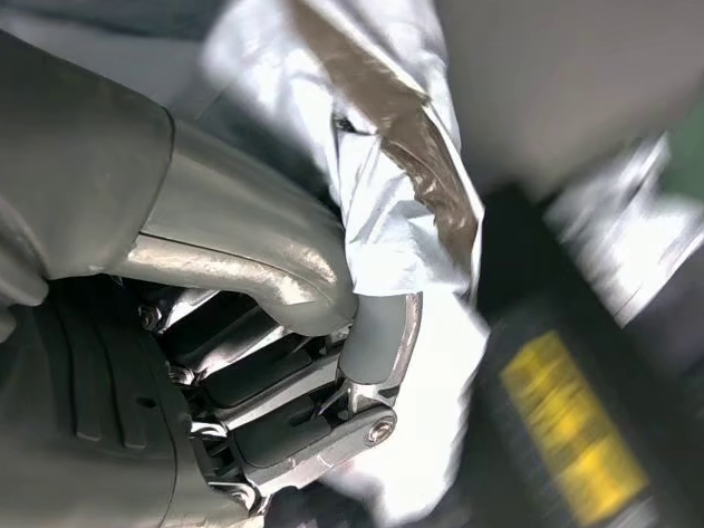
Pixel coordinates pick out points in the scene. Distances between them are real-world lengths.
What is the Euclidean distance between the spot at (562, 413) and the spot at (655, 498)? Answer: 54 millimetres.
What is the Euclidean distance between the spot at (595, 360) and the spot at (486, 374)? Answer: 58 millimetres.
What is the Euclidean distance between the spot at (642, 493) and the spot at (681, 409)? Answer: 47 millimetres.
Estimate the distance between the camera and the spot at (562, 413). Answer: 255 millimetres.
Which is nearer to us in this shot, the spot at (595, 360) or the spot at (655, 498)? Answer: The spot at (655, 498).
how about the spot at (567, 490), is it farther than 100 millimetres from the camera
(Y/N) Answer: Y.
